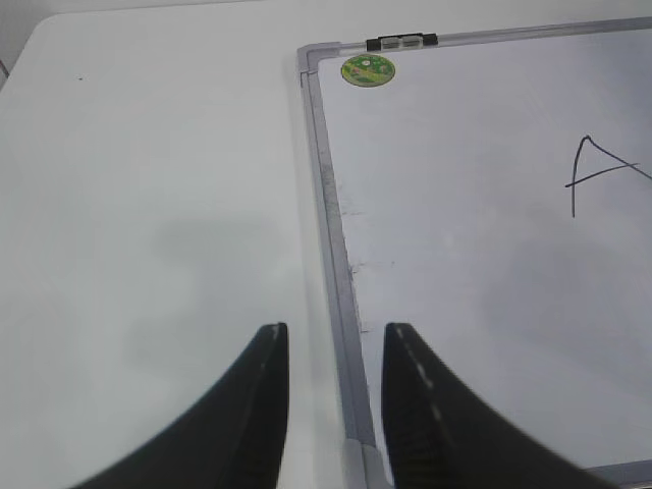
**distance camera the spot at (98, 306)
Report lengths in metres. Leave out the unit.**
0.345

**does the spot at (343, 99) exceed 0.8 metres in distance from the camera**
no

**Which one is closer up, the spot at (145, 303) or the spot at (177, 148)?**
spot at (145, 303)

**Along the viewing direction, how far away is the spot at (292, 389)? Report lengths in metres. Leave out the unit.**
0.303

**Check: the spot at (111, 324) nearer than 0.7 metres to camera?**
yes

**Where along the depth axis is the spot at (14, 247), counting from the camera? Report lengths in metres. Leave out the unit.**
0.379

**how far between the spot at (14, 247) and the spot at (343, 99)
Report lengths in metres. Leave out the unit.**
0.300

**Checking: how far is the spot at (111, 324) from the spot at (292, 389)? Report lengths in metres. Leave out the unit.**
0.131

